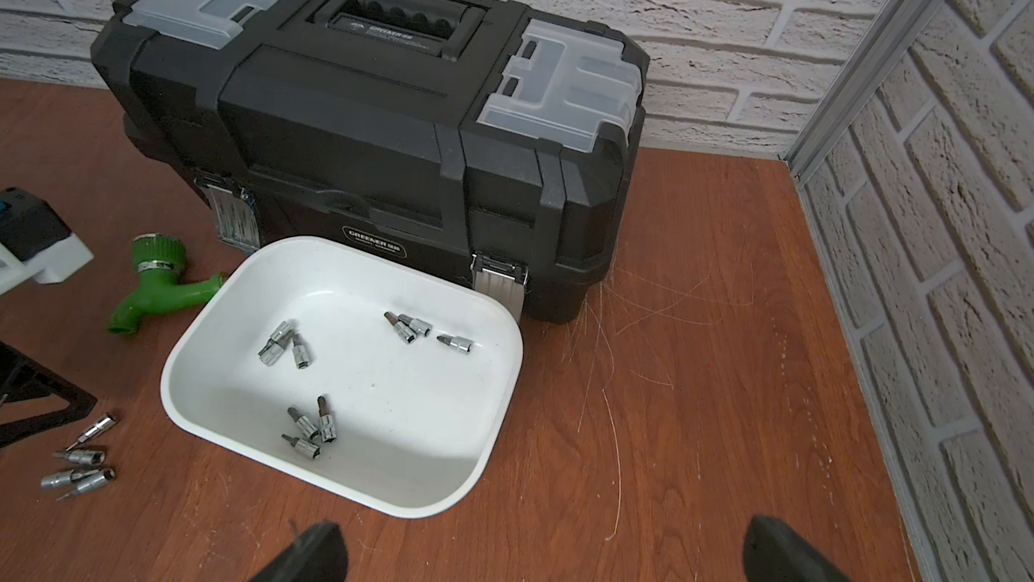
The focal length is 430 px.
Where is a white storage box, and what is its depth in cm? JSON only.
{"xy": [418, 401], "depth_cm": 36.7}
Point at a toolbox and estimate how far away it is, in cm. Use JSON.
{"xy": [384, 112], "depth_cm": 28.8}
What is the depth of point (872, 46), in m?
0.452
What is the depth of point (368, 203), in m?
0.333
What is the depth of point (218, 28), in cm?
31.5
